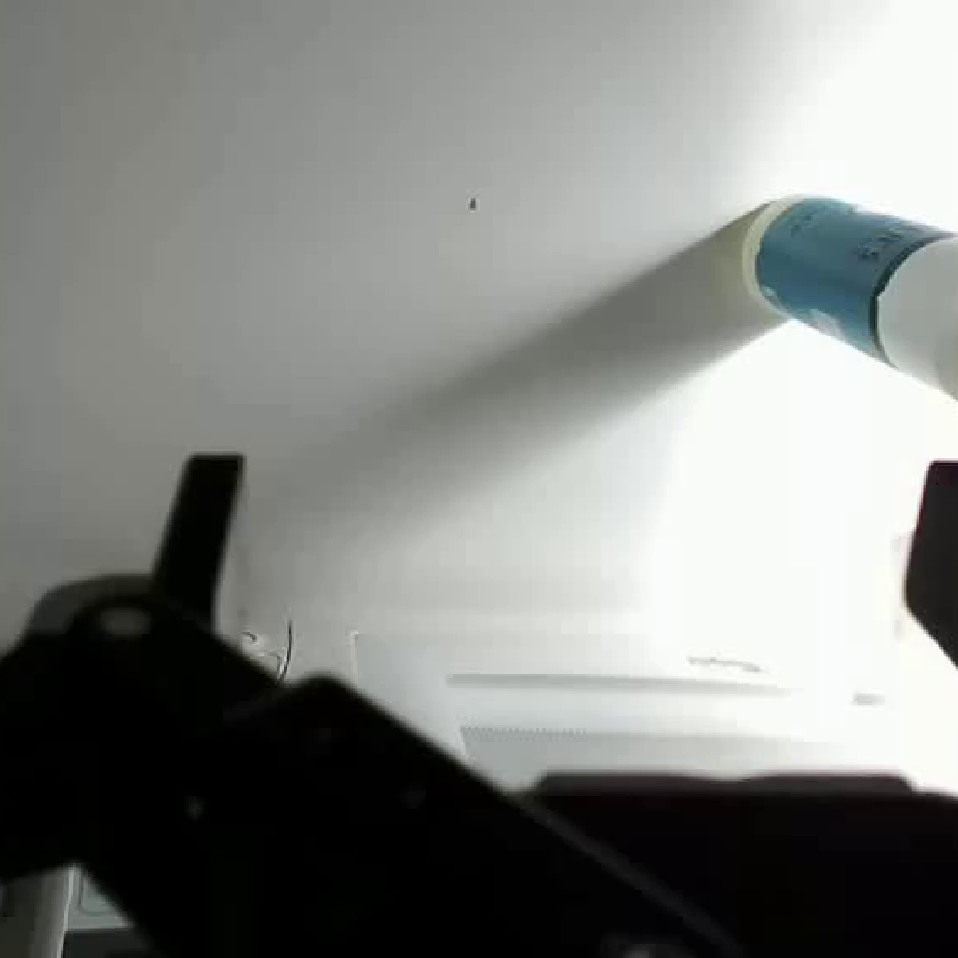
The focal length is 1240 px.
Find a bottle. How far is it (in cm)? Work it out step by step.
Position in the image: (950, 306)
Edge pixels: (902, 370), (941, 230)
Size in the image = √((941 - 902)² + (370 - 230)²) = 145 px
Actual size ≈ 5.6 cm
Distance = focal length × actual size / size in the image = 1240 × 5.6 / 145 = 47.9 cm
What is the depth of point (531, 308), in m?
0.611
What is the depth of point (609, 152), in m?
0.593
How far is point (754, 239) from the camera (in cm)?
60.2
